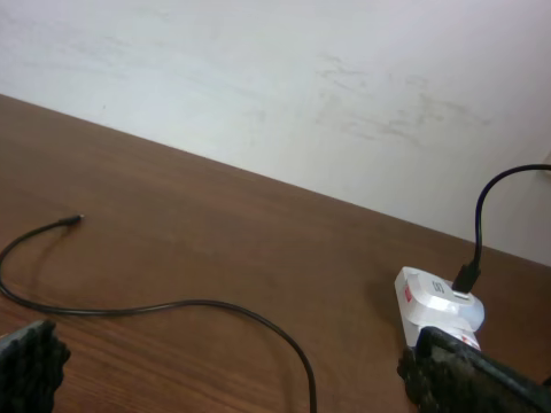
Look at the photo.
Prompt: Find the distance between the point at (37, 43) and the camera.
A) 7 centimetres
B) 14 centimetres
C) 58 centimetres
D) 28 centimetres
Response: C) 58 centimetres

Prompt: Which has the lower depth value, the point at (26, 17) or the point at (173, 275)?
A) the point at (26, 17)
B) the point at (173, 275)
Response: B) the point at (173, 275)

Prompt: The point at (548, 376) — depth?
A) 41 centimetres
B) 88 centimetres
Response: A) 41 centimetres

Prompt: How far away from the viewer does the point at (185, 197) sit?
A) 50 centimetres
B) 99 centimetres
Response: A) 50 centimetres

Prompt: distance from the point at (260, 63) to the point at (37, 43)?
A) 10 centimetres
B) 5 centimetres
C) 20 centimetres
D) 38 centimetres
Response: D) 38 centimetres

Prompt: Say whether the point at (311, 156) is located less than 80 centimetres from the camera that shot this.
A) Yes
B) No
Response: A) Yes

